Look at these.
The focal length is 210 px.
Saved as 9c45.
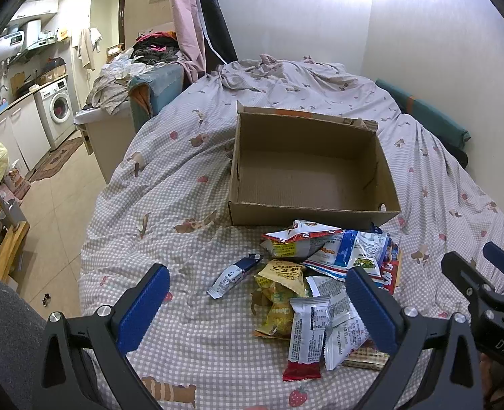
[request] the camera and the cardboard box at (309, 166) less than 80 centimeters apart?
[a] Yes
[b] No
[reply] [a] Yes
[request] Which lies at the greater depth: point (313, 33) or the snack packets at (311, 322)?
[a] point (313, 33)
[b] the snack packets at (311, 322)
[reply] [a] point (313, 33)
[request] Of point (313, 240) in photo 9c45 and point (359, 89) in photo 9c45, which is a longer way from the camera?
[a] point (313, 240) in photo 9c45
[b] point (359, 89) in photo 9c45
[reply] [b] point (359, 89) in photo 9c45
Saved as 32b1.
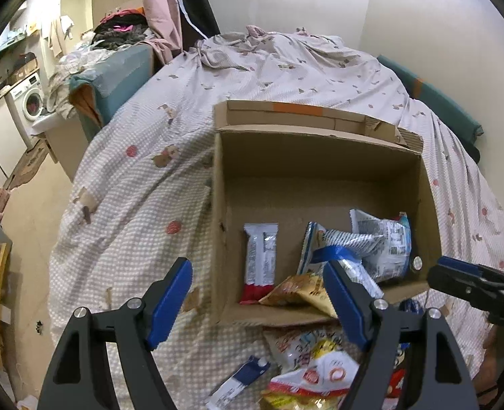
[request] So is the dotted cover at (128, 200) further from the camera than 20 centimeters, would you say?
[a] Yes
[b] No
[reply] [a] Yes
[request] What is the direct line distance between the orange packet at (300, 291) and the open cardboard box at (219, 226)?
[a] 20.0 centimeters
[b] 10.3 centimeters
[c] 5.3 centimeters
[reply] [b] 10.3 centimeters
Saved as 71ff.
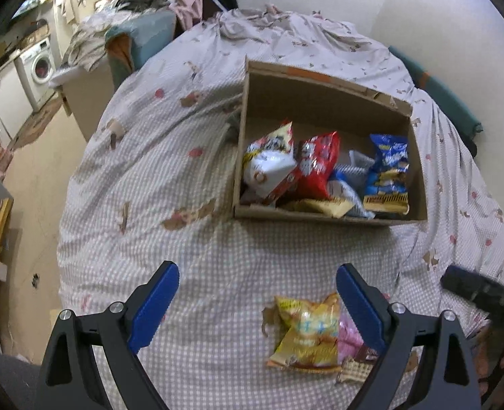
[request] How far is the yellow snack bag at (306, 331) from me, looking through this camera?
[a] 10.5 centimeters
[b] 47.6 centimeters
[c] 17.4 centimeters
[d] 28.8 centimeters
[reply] [c] 17.4 centimeters
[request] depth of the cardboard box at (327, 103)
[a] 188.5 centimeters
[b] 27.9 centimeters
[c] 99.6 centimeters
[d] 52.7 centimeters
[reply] [b] 27.9 centimeters
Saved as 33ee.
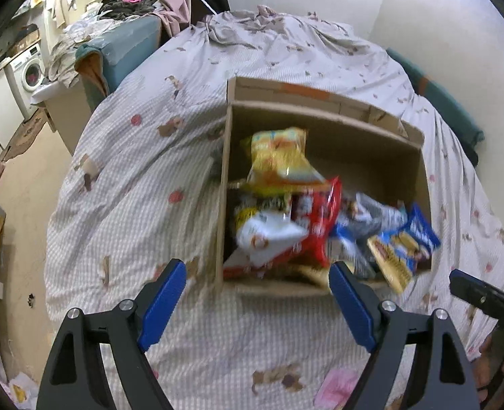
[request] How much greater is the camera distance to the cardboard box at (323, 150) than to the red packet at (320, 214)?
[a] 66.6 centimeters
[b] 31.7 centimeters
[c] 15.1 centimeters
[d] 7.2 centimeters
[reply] [d] 7.2 centimeters
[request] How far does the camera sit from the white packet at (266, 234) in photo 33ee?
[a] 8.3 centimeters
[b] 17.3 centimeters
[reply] [b] 17.3 centimeters
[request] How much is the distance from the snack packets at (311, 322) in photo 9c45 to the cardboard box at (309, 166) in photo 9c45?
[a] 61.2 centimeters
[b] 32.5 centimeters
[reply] [b] 32.5 centimeters
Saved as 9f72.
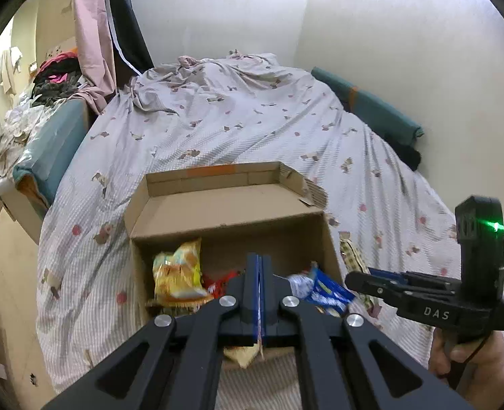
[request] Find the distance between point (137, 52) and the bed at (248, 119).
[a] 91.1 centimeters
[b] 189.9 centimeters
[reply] [a] 91.1 centimeters
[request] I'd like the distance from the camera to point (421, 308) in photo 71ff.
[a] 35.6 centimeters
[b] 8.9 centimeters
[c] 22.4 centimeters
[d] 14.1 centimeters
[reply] [c] 22.4 centimeters
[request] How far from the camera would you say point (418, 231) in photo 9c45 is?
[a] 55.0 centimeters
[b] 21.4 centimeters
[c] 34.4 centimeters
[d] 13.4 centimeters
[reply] [c] 34.4 centimeters
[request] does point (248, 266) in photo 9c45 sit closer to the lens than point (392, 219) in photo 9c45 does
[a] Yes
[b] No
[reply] [a] Yes
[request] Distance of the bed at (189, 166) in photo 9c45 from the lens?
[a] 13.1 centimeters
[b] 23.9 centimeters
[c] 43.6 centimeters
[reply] [c] 43.6 centimeters
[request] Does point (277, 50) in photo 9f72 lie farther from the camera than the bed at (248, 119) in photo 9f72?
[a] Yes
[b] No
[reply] [a] Yes
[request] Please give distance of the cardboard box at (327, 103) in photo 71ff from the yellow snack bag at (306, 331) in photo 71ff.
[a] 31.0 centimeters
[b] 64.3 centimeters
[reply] [a] 31.0 centimeters
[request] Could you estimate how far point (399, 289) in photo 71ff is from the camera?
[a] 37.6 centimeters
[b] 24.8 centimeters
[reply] [b] 24.8 centimeters
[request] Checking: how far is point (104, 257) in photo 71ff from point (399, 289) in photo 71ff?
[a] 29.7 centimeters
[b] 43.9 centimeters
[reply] [b] 43.9 centimeters
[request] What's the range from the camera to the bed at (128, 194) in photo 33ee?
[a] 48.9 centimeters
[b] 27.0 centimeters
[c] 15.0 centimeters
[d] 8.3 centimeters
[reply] [b] 27.0 centimeters
